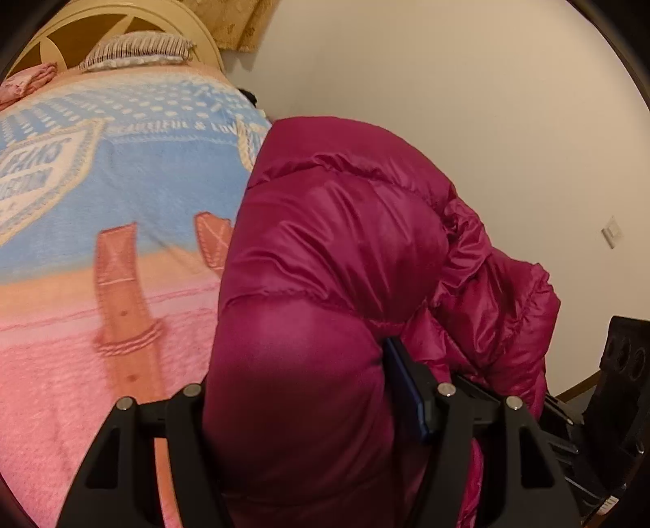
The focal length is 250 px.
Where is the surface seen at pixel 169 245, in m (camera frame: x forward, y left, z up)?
(0.209, 0.143, 0.031)

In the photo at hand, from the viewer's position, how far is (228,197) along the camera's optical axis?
279 mm

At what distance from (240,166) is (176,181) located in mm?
103

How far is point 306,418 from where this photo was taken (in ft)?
0.229

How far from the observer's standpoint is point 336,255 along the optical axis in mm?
93

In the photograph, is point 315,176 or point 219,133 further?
point 219,133

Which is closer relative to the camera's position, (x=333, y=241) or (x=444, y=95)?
(x=333, y=241)

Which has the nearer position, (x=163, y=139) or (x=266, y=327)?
(x=266, y=327)

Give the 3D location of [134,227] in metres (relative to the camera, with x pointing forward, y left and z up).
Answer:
(0.200, 0.185, 0.051)

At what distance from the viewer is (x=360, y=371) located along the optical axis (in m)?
0.085

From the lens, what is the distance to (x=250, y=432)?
0.066 metres

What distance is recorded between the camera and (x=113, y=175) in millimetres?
220

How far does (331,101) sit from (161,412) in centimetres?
170.7

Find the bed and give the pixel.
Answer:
[81,324]

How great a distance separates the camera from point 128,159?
0.245 m

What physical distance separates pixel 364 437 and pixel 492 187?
108.0 cm

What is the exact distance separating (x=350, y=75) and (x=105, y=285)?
1.600 metres

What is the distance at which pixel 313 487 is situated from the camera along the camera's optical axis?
0.215 ft
